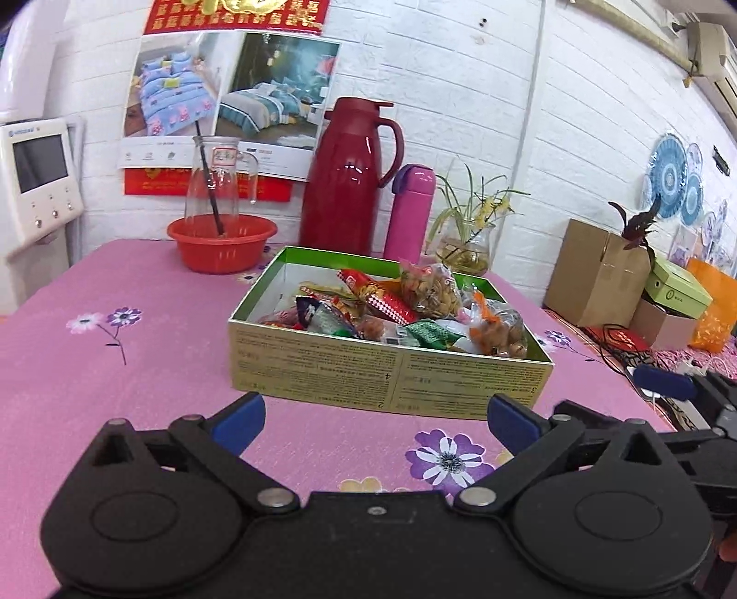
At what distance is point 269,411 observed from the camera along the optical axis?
0.264 metres

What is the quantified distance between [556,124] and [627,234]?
32.6 centimetres

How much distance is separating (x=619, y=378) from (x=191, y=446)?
528 mm

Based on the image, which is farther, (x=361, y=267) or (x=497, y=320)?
(x=361, y=267)

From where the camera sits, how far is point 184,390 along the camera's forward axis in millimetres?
260

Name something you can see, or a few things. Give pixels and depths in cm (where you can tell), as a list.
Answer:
- red basin [221,243]: 43.5 cm
- pink flask [408,212]: 52.9 cm
- open box [322,368]: 26.5 cm
- glass jug [212,180]
- snacks [406,303]: 33.6 cm
- red thermos [346,175]: 52.2 cm

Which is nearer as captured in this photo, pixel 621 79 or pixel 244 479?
pixel 244 479

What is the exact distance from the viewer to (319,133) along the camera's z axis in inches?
21.85

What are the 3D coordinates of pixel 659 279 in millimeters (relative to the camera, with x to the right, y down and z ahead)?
(791, -101, 716)

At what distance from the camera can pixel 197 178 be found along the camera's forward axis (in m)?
0.443

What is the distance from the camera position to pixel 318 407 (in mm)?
280

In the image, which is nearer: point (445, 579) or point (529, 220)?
point (445, 579)

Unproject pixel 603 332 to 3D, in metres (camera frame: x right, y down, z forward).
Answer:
(0.571, 0.044, 0.730)

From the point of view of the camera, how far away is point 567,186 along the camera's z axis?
731mm

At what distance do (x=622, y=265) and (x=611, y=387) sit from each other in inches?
19.01

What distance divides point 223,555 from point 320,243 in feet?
1.817

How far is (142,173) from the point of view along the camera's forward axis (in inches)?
20.20

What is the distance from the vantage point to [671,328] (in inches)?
28.61
